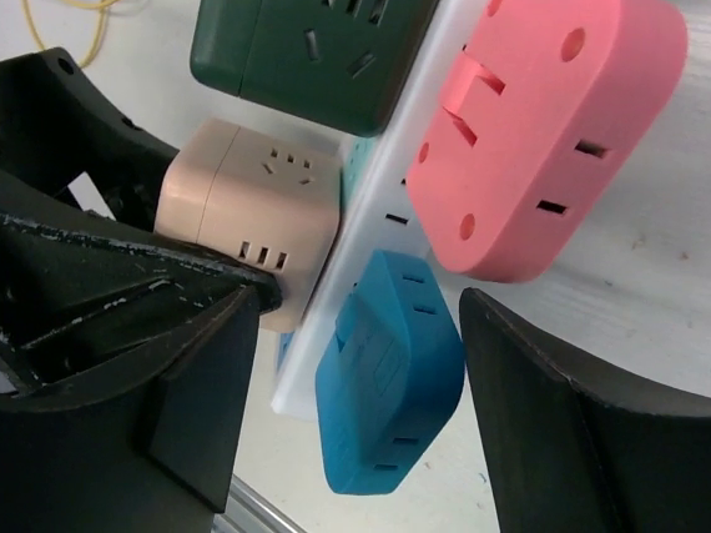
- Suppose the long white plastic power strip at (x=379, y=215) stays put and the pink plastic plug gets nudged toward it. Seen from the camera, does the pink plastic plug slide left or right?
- Left
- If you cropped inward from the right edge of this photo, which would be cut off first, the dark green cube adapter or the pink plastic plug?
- The pink plastic plug
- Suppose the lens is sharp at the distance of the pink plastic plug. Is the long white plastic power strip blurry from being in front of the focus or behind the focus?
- Behind the focus
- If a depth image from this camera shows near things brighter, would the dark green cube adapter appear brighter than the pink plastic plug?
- No
